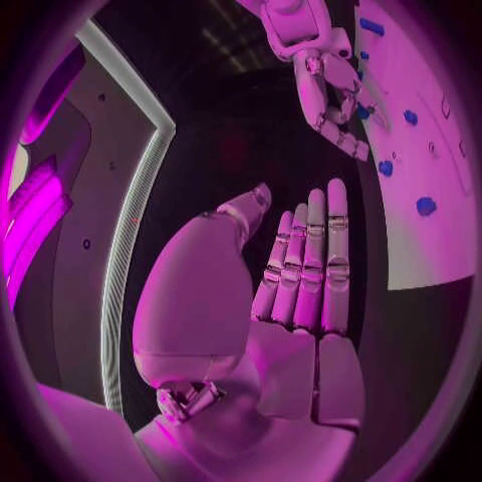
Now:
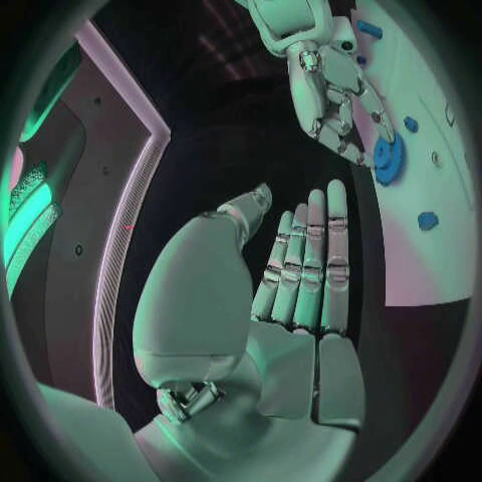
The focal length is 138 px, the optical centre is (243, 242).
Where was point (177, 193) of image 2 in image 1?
[183, 185]
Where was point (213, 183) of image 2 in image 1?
[219, 175]
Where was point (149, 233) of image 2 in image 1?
[156, 225]
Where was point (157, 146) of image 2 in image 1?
[162, 140]
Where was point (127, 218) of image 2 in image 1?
[134, 211]
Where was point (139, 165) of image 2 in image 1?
[145, 159]
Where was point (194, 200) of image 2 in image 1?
[200, 192]
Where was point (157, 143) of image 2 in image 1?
[162, 136]
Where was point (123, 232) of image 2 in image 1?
[129, 225]
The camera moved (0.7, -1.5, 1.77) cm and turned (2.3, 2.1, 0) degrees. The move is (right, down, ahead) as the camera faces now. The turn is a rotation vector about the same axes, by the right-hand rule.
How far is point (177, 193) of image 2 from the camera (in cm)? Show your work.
Same point in image 1: (183, 185)
Lens distortion: too large to triangulate
Estimated depth ≈ 99.7 cm
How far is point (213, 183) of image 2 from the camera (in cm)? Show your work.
Same point in image 1: (219, 175)
Lens distortion: too large to triangulate
Estimated depth ≈ 90.9 cm
